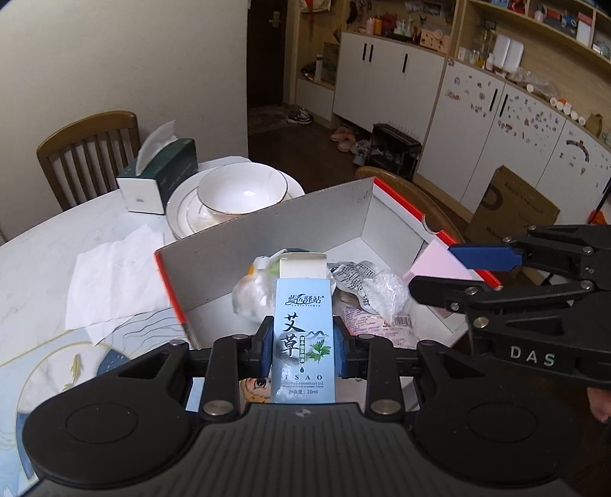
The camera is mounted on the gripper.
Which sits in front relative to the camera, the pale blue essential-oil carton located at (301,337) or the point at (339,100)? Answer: the pale blue essential-oil carton located at (301,337)
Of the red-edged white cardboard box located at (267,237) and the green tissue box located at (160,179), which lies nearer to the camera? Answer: the red-edged white cardboard box
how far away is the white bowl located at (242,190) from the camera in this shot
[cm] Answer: approximately 38.2 centimetres
